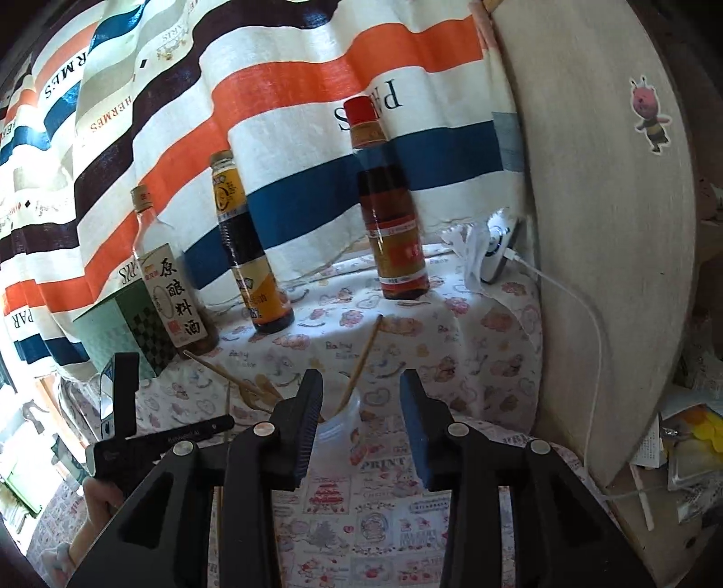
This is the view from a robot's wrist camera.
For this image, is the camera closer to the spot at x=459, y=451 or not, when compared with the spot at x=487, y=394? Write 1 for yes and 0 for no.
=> 1
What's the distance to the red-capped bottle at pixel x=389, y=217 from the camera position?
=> 30.7 cm
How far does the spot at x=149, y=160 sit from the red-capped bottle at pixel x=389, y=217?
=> 35.6 cm
